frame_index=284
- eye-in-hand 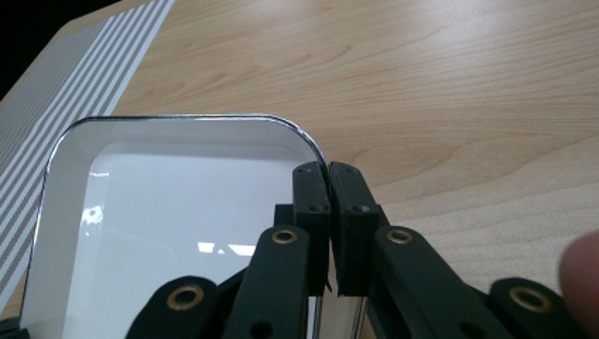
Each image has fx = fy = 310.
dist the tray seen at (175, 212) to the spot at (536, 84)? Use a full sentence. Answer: The real-world distance between the tray seen at (175, 212) and the spot at (536, 84) is approximately 204 millimetres.
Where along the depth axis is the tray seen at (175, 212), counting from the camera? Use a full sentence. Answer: The distance from the camera to the tray seen at (175, 212) comes out to 162 millimetres.
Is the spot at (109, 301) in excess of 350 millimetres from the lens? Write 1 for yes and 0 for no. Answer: 0
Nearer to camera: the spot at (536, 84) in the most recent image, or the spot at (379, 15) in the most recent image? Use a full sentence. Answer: Checking the spot at (536, 84) in the most recent image against the spot at (379, 15) in the most recent image, the one with less depth is the spot at (536, 84) in the most recent image.
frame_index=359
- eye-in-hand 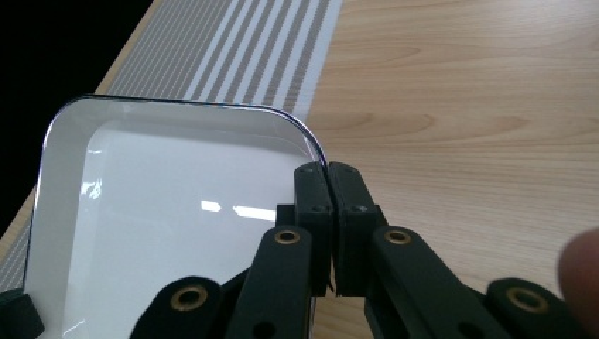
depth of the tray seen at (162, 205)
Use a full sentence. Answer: Measured from the camera, the tray seen at (162, 205) is 163 millimetres away.
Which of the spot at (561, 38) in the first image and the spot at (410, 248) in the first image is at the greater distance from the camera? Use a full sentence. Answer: Between the spot at (561, 38) in the first image and the spot at (410, 248) in the first image, the greater distance from the camera belongs to the spot at (561, 38) in the first image.
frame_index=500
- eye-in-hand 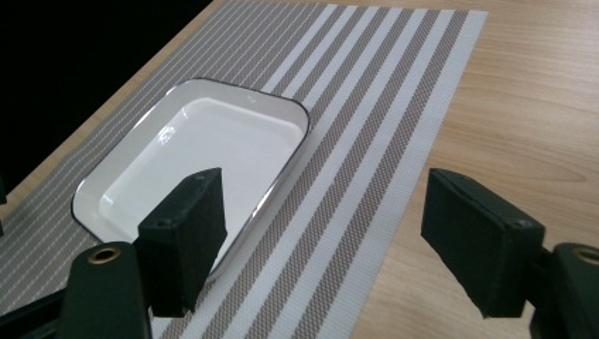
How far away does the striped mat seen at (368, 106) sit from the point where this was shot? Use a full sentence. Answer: The estimated depth of the striped mat seen at (368, 106) from the camera is 228 millimetres.
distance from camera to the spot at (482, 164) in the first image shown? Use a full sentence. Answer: The distance from the camera to the spot at (482, 164) in the first image shown comes out to 153 millimetres.
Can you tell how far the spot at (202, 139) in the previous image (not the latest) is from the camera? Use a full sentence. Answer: The spot at (202, 139) in the previous image (not the latest) appears at a camera distance of 163 millimetres.
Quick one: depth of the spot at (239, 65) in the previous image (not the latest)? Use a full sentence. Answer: The scene depth at the spot at (239, 65) in the previous image (not the latest) is 309 millimetres.
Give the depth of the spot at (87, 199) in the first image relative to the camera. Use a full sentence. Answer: From where the picture was taken, the spot at (87, 199) in the first image is about 176 millimetres away.
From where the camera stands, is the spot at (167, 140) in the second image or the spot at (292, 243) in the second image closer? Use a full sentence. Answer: Of the spot at (167, 140) in the second image and the spot at (292, 243) in the second image, the lower depth value goes to the spot at (292, 243) in the second image.
